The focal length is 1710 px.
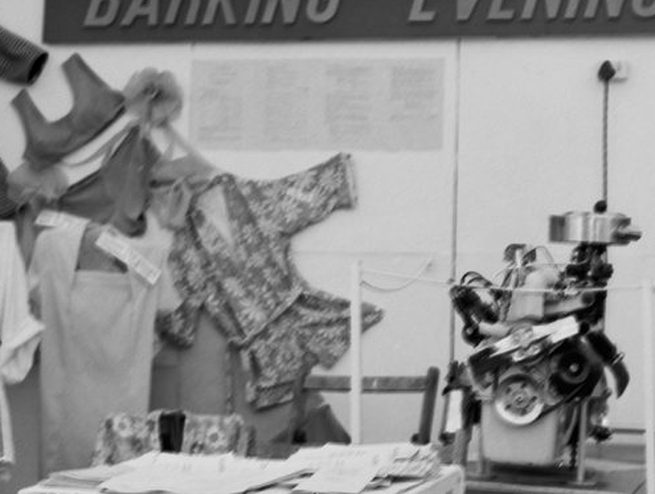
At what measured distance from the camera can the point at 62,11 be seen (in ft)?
19.9

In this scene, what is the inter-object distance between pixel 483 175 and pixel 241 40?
979 mm

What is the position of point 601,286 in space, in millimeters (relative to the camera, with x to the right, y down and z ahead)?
(689, 100, 4277)

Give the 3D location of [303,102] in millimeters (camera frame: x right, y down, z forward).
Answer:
(-82, -495, 5852)

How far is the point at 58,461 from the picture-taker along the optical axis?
217 inches

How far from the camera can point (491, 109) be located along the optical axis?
568 centimetres

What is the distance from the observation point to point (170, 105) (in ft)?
19.4

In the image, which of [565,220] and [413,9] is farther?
[413,9]

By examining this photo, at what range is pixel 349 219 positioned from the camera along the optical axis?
5.76 metres

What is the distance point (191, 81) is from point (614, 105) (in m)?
1.47

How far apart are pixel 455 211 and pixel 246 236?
2.36 feet

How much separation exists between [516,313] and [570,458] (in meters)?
0.39

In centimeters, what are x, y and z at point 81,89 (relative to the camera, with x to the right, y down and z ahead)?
(-86, -55, 599)

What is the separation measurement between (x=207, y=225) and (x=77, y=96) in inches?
26.2

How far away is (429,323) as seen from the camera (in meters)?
5.72

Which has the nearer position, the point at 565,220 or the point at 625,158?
the point at 565,220

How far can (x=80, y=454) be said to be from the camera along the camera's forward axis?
5.51 meters

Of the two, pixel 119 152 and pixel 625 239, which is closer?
pixel 625 239

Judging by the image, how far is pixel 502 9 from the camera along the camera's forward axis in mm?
5653

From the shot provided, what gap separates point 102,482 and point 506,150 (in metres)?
3.14

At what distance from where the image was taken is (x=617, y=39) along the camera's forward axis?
5.58 meters
